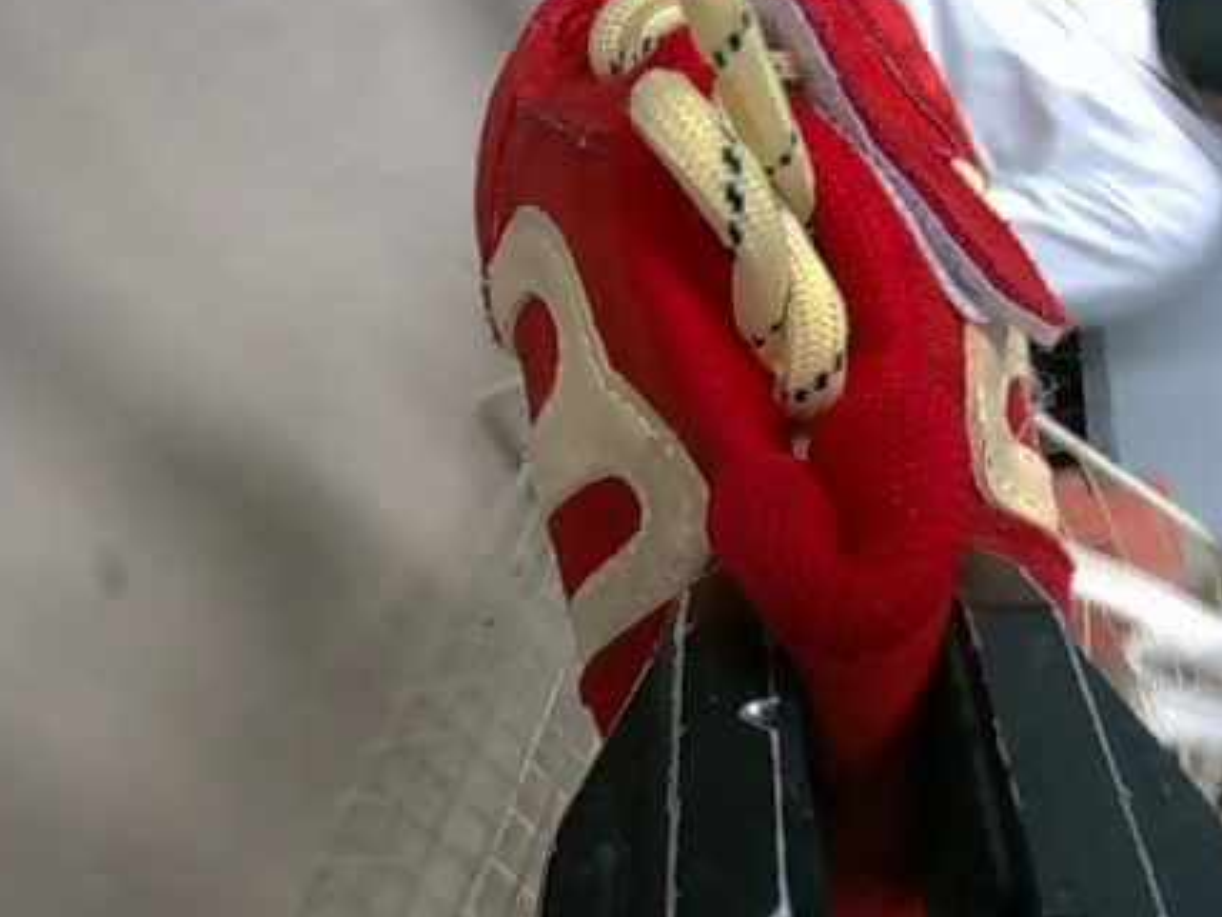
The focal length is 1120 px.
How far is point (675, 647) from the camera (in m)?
0.07
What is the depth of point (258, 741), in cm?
23.3
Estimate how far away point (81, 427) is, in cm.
21.4
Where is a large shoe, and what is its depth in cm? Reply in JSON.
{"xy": [837, 484], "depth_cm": 7.4}
